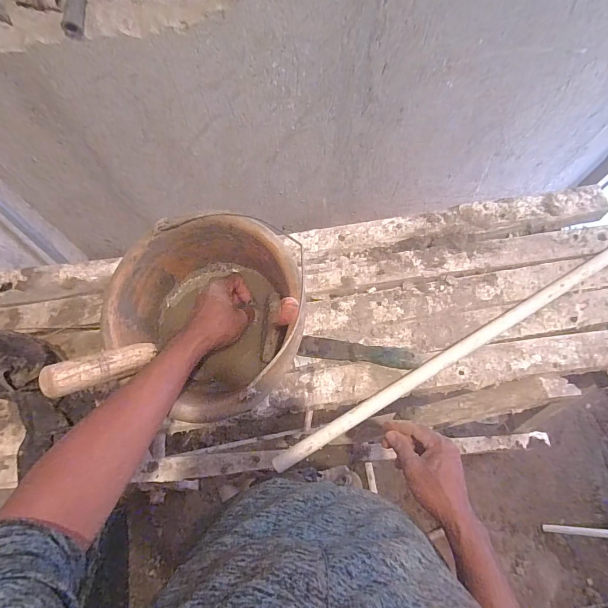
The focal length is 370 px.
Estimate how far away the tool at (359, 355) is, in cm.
58.6
